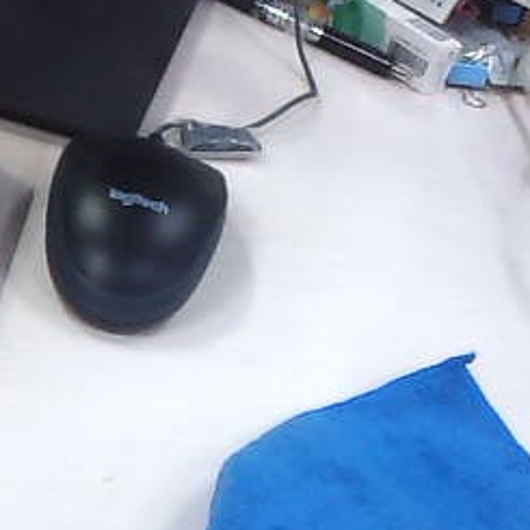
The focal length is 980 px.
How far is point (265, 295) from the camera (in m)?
0.363
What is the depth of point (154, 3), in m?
0.515
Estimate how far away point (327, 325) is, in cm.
35.9
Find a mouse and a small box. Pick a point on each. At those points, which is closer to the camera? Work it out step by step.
Mouse: at (137, 208), depth ≈ 32.0 cm
Small box: at (420, 50), depth ≈ 54.0 cm
Depths: 32.0 < 54.0
Answer: mouse
